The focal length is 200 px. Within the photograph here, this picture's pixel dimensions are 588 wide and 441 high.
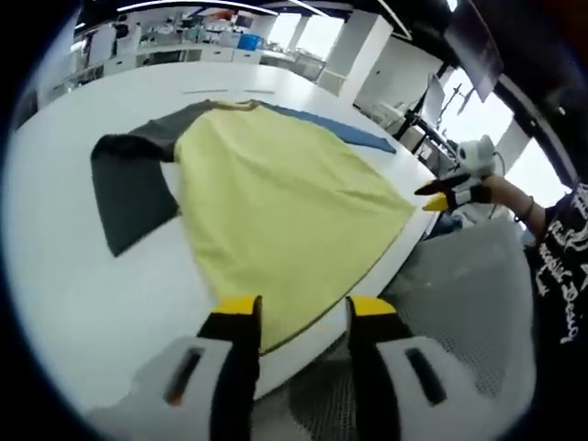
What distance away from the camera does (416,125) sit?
0.76 meters

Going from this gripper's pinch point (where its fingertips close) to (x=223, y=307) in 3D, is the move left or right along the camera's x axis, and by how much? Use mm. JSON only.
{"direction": "left", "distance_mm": 41}

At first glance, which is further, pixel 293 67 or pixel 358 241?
pixel 293 67

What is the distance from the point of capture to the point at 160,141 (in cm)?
20.4

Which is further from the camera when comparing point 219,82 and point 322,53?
point 322,53

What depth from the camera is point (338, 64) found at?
3.33m

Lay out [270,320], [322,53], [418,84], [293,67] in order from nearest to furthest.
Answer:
[270,320], [293,67], [418,84], [322,53]

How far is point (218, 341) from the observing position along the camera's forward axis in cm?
6.4

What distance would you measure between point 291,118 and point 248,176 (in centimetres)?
25.4

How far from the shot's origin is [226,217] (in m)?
0.19

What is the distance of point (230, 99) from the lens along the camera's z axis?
1.290 ft

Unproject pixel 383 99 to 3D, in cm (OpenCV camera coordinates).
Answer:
(211.1, -300.1, 403.5)

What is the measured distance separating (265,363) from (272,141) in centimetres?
30.9

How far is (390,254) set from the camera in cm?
24.5

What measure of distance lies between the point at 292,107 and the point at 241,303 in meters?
0.53

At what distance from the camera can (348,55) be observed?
3.07 m

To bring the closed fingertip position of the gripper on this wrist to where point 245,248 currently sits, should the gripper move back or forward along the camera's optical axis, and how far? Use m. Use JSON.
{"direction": "forward", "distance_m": 0.051}

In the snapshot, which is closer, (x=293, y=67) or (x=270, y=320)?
(x=270, y=320)

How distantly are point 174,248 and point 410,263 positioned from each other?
295 mm

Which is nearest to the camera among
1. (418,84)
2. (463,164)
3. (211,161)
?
(211,161)

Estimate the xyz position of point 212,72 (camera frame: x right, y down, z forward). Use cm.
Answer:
(-35.5, -57.0, 54.9)

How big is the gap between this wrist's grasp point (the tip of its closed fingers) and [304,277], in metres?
0.06

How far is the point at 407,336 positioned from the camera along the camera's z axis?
0.213ft

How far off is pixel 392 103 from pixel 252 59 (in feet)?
12.20

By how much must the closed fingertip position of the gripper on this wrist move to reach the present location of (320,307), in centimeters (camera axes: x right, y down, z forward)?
(1.9, 3.4, 4.0)

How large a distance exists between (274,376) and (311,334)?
1.99 inches

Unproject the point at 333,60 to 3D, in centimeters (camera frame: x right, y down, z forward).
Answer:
(73.5, -358.0, 334.9)
